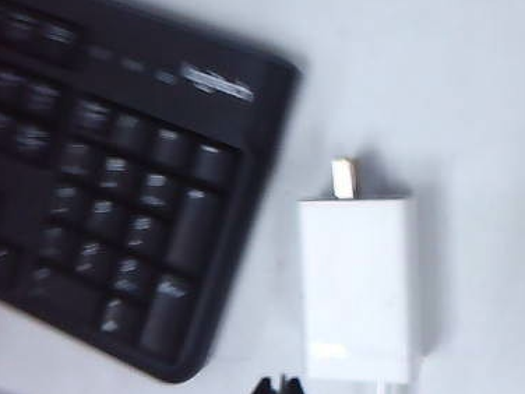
Grasp planning: width of the white plug near (x=355, y=239)? Reply in plain English. -> The width across the white plug near (x=355, y=239) works out to 4.1 centimetres.
How long is the white plug near (x=355, y=239) in actual size? Reply in plain English. -> The real-world length of the white plug near (x=355, y=239) comes to approximately 8.3 centimetres.
How far away does the white plug near (x=355, y=239) sit from the point where this was shot? Reply in plain English. -> Relative to the camera, the white plug near (x=355, y=239) sits at a depth of 23.4 centimetres.
Kindly provide the distance between the white plug near (x=355, y=239) and the black keyboard near (x=80, y=141). Reply in plain English. -> Straight-line distance, the white plug near (x=355, y=239) to the black keyboard near (x=80, y=141): 12.6 centimetres.
